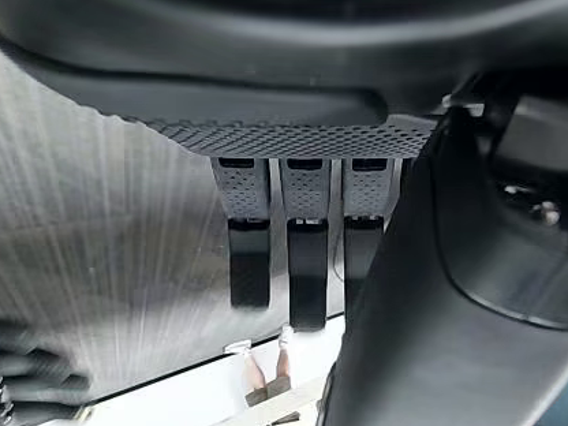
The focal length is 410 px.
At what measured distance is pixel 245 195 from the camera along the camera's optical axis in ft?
0.49

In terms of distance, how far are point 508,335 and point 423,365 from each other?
0.049 ft

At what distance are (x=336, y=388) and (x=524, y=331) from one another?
4.6 centimetres

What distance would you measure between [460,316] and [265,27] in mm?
48

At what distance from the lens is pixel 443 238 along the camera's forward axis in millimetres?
60

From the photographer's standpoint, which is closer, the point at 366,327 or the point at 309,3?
the point at 309,3

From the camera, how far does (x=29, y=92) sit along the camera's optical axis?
185mm

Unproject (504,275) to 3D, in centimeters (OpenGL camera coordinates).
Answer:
(3.1, -0.9, -5.4)

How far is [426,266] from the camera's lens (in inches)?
2.46

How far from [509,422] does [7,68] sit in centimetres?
19.8

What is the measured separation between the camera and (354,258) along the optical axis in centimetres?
15.9

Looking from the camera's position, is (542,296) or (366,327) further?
(366,327)

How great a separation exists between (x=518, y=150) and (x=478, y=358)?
0.03 m

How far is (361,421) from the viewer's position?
80 millimetres

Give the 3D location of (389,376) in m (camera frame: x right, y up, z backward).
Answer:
(0.019, -0.030, -0.071)

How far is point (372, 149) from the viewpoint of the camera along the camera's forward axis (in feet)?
0.31

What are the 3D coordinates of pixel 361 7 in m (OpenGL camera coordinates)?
(0.009, 0.023, -0.048)

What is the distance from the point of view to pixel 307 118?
2.67 inches

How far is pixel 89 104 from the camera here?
0.07m

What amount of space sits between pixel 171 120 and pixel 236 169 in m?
0.06
